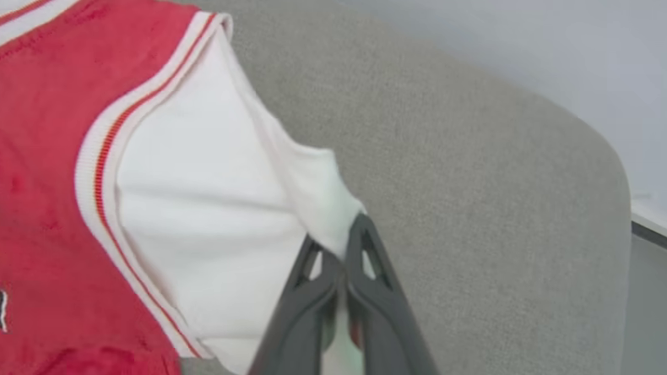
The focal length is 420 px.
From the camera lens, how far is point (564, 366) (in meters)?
0.312

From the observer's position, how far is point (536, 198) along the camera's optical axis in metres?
0.354

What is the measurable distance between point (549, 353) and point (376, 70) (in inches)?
10.56

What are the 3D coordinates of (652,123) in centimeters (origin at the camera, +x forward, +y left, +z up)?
(53.9, -42.4, 8.5)

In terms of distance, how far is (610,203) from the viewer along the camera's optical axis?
382 millimetres

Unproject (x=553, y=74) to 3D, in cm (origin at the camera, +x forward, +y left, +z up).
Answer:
(53.4, -28.5, 14.6)

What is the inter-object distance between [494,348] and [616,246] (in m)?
0.168

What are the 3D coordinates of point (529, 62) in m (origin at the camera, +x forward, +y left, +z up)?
(0.530, -0.252, 0.161)

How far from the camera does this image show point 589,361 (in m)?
0.320

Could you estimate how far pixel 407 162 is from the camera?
0.330 meters

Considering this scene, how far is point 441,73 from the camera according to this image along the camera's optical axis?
14.93 inches

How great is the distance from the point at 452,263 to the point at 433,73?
17.4cm

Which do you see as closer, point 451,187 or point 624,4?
point 451,187

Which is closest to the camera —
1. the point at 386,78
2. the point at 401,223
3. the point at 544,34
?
the point at 401,223

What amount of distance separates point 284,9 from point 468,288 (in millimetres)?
276

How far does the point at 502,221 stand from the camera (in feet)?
1.103

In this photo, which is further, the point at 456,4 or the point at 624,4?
the point at 456,4

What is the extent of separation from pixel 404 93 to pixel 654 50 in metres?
0.322

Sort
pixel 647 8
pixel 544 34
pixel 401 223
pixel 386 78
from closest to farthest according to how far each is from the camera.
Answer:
pixel 401 223
pixel 386 78
pixel 647 8
pixel 544 34

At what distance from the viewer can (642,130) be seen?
0.555 meters

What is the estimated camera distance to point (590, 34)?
468 mm

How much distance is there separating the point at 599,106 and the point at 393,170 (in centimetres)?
39.3

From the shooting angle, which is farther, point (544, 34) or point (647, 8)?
point (544, 34)
